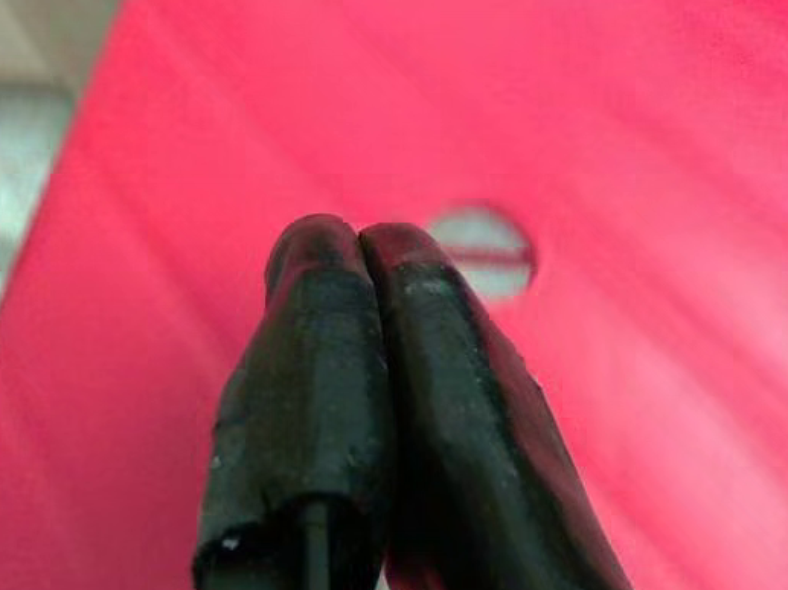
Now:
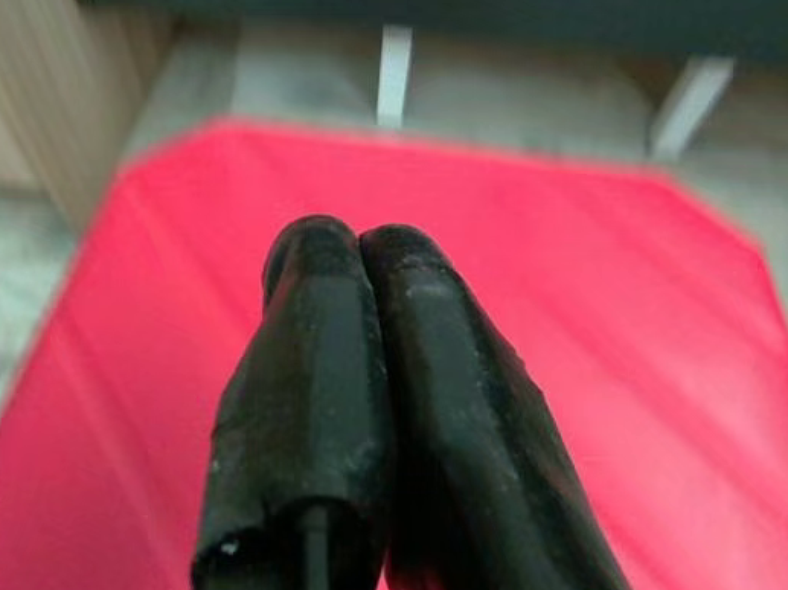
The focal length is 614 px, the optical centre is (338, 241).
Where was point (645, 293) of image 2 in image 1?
[749, 90]
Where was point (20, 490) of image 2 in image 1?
[40, 326]
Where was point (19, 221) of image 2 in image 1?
[40, 120]
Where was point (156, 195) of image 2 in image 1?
[166, 18]
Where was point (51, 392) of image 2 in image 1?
[65, 227]
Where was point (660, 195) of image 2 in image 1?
out of view
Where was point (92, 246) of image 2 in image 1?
[98, 76]
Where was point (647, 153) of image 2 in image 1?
hidden
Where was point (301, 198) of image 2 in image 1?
[332, 10]
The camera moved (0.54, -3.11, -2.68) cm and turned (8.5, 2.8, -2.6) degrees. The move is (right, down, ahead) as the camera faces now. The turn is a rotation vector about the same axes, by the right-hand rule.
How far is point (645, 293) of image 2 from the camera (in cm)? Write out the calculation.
In image 1: (749, 90)
Lens distortion: small
Corrected for the turn = (749, 90) rotated by (-8.5, -2.8, 2.6) degrees = (702, 204)
Parallax in y = 204 − 293 = -89 px
Pixels from centre = 204 − 241 = -37 px
Depth = (focal length × move down − pixels from centre × move ahead) / parallax = (614 × (-3.11) − (-37) × (-2.68)) / (-89) = (-1909.54 − 99.16) / (-89) = -2008.7 / (-89) = 22.6 cm
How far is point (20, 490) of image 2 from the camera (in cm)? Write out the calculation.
In image 1: (40, 326)
Lens distortion: small
Corrected for the turn = (40, 326) rotated by (-8.5, -2.8, 2.6) degrees = (-14, 410)
Parallax in y = 410 − 490 = -80 px
Pixels from centre = 410 − 241 = 169 px
Depth = (focal length × move down − pixels from centre × move ahead) / parallax = (614 × (-3.11) − 169 × (-2.68)) / (-80) = (-1909.54 − (-452.92)) / (-80) = -1456.62 / (-80) = 18.2 cm
